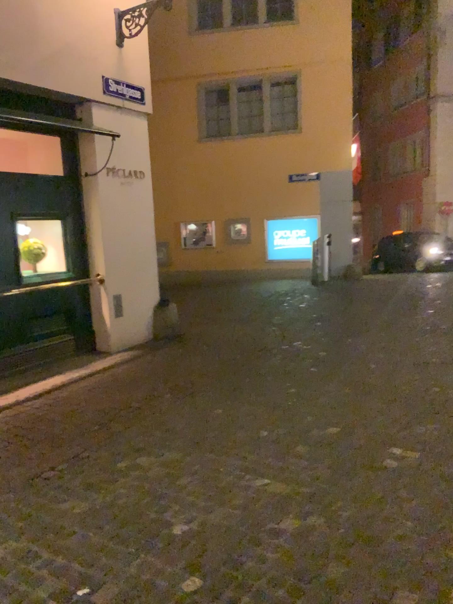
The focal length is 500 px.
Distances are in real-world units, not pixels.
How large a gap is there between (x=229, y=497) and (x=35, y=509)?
1106 mm

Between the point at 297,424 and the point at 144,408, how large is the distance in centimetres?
137

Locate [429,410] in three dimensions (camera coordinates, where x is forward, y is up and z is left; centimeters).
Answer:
(386, -88, -156)

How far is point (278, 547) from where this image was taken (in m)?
2.37

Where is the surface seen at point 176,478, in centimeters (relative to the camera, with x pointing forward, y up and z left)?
(308, -112, 30)

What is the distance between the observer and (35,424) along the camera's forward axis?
414 cm

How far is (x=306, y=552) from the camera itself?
2328mm

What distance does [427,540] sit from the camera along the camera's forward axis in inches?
93.4

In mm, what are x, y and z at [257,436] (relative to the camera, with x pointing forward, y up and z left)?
(3631, -1016, -228)

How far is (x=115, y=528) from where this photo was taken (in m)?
2.61

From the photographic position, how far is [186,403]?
4.43 m

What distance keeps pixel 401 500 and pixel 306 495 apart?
1.64 ft

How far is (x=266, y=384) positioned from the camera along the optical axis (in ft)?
15.7

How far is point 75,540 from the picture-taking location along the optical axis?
2543 mm

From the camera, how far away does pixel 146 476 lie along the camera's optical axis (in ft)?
10.3
